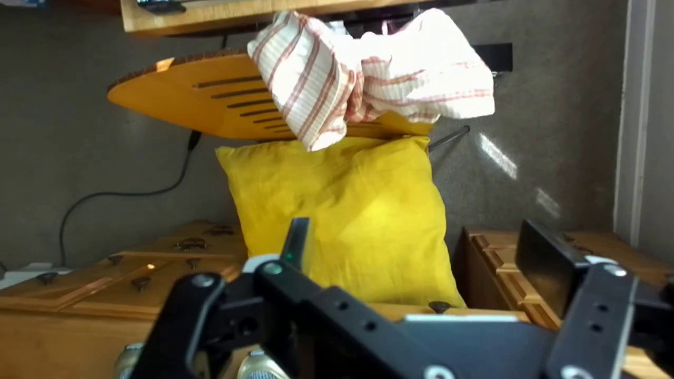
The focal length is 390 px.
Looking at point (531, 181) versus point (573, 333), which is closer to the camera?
point (573, 333)

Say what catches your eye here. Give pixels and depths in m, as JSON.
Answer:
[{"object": "cloth-draped chair", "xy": [210, 95], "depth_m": 0.505}, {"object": "yellow pillow", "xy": [358, 210], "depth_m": 0.670}]

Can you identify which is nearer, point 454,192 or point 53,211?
point 454,192

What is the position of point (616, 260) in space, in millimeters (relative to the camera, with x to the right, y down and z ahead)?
(581, 147, 814)

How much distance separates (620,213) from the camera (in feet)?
3.43

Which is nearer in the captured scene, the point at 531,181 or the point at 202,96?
the point at 202,96

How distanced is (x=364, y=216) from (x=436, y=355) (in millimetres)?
593

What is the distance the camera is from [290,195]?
2.328 ft

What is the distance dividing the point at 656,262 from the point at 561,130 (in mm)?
426

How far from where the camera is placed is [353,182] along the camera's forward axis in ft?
2.24

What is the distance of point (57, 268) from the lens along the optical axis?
1448 mm

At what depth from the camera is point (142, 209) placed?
1353 mm

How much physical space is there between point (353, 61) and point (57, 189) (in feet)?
4.84

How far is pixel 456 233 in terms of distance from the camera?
115.9 centimetres

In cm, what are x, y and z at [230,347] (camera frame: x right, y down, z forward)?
(-3.2, 4.6, 11.3)

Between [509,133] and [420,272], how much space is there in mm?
618

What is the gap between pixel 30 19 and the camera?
132.7 centimetres

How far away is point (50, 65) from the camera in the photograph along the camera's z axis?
4.384 ft
